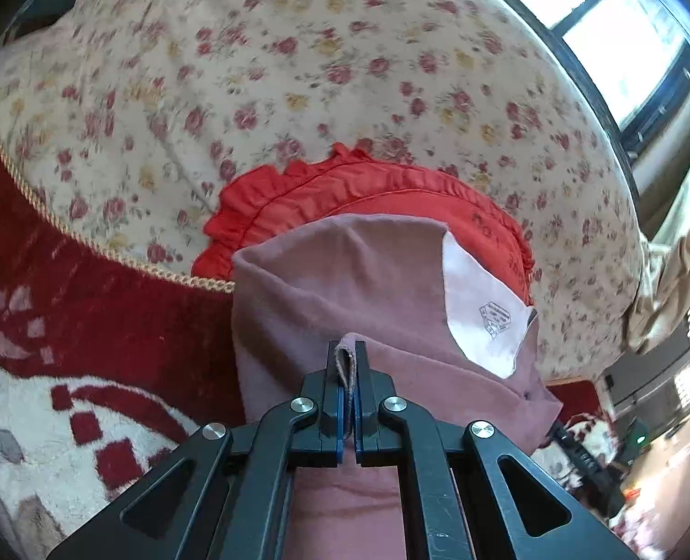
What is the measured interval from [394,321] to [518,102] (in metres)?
0.345

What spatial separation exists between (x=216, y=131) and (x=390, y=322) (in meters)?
0.240

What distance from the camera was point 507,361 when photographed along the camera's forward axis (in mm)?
246

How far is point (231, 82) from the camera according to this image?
0.747ft

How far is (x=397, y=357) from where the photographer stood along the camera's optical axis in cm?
16.8

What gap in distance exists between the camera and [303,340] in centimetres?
15.6

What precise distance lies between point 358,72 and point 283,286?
25.4 centimetres

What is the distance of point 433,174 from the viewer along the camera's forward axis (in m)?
0.236

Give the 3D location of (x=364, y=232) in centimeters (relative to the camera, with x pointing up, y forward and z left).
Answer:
(3.3, 19.1, -1.4)

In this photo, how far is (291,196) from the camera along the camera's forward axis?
215 mm

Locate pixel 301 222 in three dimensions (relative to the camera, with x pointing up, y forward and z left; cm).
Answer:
(4.2, 20.1, 3.1)

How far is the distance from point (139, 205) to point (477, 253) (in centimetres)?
34.4

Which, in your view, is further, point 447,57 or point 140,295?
point 447,57

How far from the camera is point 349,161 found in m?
0.234

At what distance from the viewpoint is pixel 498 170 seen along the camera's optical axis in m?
0.314

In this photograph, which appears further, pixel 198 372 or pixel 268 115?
pixel 268 115

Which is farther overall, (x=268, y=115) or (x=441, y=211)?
(x=268, y=115)

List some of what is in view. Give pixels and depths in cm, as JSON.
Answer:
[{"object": "pink shirt", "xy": [347, 286], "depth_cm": 18.3}, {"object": "small printed label", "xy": [496, 318], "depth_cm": 24.0}, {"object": "flowery sheet", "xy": [301, 77], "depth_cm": 24.8}, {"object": "red frilly garment", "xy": [347, 191], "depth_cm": 21.0}]
